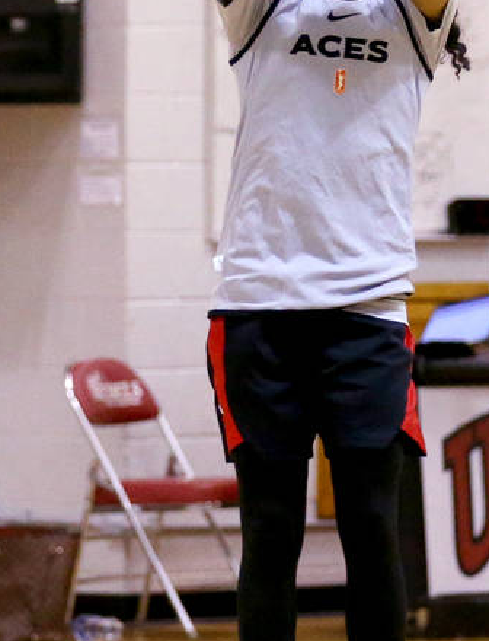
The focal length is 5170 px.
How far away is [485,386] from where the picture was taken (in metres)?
17.4

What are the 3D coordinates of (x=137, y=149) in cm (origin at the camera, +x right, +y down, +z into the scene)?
(-40, -63, 1910)

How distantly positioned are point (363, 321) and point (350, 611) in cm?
49

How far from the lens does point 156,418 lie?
1859cm

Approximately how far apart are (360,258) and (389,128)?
0.82ft

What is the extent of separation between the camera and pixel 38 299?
19.3m

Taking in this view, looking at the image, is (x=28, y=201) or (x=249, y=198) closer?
(x=249, y=198)

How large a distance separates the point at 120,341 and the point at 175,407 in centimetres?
35

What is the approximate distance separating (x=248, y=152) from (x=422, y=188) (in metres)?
11.6

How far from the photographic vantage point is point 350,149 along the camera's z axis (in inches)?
319

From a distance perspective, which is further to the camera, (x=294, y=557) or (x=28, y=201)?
(x=28, y=201)

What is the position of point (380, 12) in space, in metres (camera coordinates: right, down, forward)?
(0.22, -0.49, 8.23)

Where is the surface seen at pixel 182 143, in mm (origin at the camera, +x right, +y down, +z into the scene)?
(-229, -656, 19160)

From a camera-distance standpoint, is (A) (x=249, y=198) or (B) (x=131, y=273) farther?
(B) (x=131, y=273)

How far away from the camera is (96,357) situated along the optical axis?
753 inches

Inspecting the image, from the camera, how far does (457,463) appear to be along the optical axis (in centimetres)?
1734

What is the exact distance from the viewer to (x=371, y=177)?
8122mm

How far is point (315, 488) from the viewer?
19.5 metres

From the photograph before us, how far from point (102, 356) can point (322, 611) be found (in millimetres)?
1405

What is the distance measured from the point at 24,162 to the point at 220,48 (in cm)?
85

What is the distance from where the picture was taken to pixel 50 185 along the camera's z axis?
758 inches
